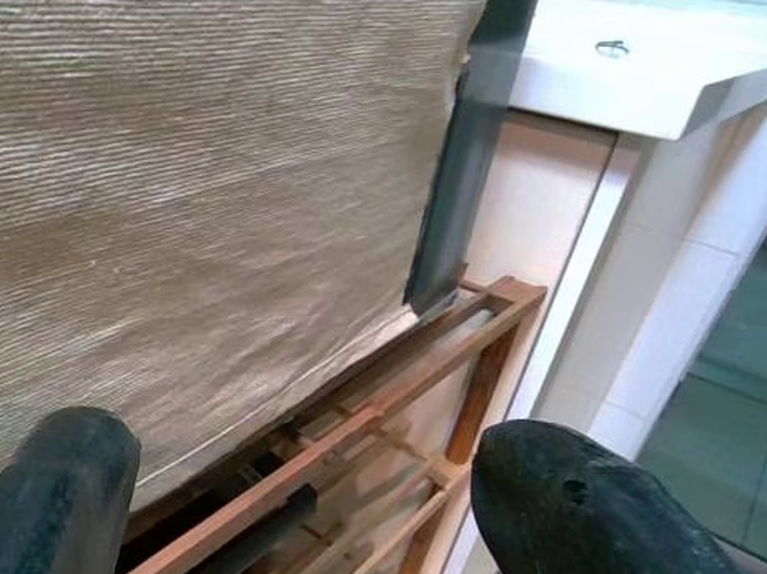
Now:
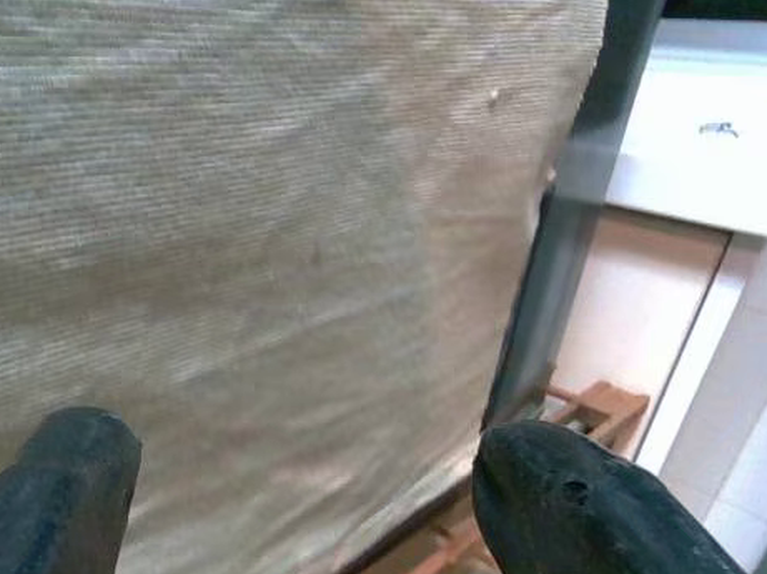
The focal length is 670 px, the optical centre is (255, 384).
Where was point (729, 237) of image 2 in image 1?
[615, 139]
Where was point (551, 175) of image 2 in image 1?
[466, 58]
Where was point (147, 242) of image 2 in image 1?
[134, 65]
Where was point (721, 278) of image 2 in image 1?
[608, 177]
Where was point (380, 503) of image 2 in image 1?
[318, 355]
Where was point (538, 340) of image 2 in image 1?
[452, 222]
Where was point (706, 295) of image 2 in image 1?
[595, 193]
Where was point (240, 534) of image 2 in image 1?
[203, 363]
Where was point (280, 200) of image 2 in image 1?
[241, 44]
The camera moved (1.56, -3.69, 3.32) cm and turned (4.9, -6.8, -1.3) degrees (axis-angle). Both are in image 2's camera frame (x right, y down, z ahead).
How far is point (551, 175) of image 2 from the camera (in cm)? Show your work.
Match in image 1: (466, 58)
Lens distortion: small
With the camera's turn undone = (466, 58) rotated by (-4.9, 6.8, 1.3) degrees = (554, 119)
Shift in y = 119 - 175 = -56 px
Pixels from centre = 119 - 384 = -265 px
Depth = (focal length · move down - pixels from centre · move ahead) / shift = (670 · (-3.69) - (-265) · 3.32) / (-56) = (-2472.3 - (-879.8)) / (-56) = -1592.5 / (-56) = 28.4 cm
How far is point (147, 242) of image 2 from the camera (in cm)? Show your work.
Match in image 1: (134, 65)
Lens distortion: small
With the camera's turn undone = (134, 65) rotated by (-4.9, 6.8, 1.3) degrees = (224, 135)
Shift in y = 135 - 242 = -107 px
Pixels from centre = 135 - 384 = -249 px
Depth = (focal length · move down - pixels from centre · move ahead) / shift = (670 · (-3.69) - (-249) · 3.32) / (-107) = (-2472.3 - (-826.68)) / (-107) = -1645.62 / (-107) = 15.4 cm
